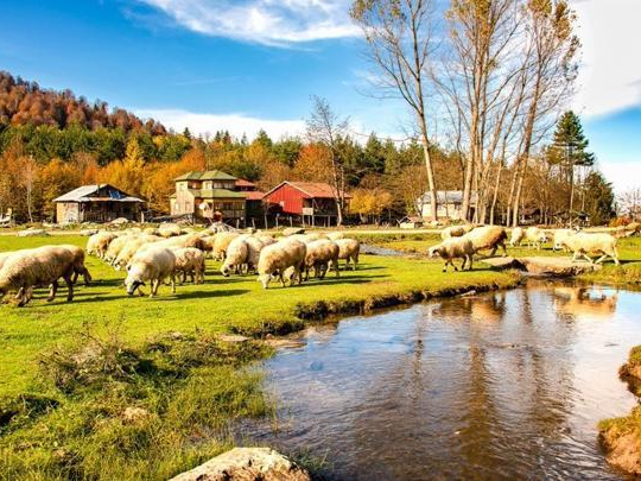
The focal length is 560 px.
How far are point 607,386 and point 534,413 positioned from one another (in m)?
2.21

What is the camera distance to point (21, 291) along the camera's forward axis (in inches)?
593

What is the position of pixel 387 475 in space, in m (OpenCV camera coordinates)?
(0.79, 2.79, 6.60)

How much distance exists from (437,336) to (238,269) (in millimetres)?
11671

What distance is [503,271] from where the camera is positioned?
24.7 metres

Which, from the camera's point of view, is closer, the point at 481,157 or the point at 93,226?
the point at 481,157

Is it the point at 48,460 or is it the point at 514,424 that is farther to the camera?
the point at 514,424

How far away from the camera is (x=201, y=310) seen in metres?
14.3

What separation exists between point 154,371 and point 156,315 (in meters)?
4.32

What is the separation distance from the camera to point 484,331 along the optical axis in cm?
1391

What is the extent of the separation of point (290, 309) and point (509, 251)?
2194cm

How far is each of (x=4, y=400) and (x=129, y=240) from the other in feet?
56.9

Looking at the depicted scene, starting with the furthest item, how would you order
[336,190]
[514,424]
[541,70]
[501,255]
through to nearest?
[336,190], [541,70], [501,255], [514,424]

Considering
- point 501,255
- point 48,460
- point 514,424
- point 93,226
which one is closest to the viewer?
point 48,460

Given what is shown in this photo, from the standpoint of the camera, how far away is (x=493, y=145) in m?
38.6

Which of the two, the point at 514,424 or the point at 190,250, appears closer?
the point at 514,424

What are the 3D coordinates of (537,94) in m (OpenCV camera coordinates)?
(14.73, -9.93, 38.11)

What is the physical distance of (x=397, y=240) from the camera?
44.0 m

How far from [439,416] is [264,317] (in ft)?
21.3

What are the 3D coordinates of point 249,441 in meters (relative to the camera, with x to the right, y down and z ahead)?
(-0.96, 2.72, 7.51)

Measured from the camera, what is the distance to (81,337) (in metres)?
10.4

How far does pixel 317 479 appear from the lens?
6.40 m

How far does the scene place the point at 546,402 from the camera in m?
9.03
